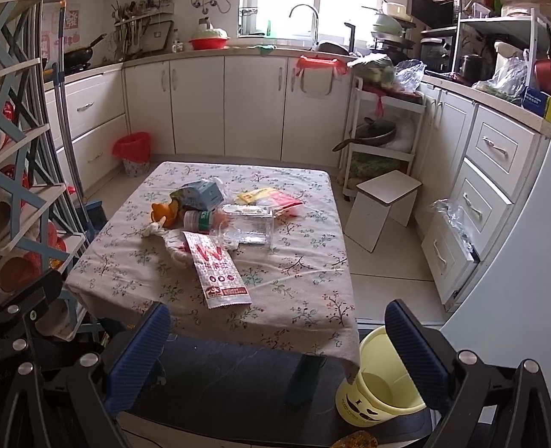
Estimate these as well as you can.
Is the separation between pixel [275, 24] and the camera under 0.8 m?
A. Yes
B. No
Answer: B.
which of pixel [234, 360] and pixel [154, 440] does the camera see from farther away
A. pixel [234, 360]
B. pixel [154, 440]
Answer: A.
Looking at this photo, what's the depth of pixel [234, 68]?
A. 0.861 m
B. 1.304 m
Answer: B.
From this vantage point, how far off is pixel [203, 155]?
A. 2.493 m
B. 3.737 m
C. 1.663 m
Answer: C.
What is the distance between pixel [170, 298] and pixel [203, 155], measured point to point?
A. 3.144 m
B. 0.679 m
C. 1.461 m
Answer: C.
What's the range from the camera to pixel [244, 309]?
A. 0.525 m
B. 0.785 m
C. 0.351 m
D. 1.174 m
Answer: C.
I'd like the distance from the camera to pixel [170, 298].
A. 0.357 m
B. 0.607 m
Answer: A.
